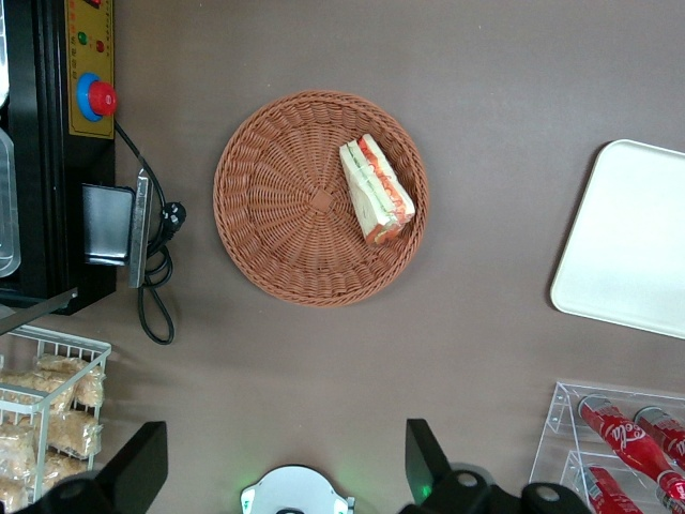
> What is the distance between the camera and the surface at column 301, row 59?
Depth: 57.0 centimetres.
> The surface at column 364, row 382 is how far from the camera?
67.6 centimetres.
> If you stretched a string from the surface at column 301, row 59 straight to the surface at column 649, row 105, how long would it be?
It's about 48.8 centimetres.
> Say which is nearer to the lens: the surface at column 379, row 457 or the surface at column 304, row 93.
That's the surface at column 304, row 93.
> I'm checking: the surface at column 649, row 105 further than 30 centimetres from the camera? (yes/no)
Yes.
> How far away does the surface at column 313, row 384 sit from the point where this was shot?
It's roughly 67.8 centimetres from the lens.
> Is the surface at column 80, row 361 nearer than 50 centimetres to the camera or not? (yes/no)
No.
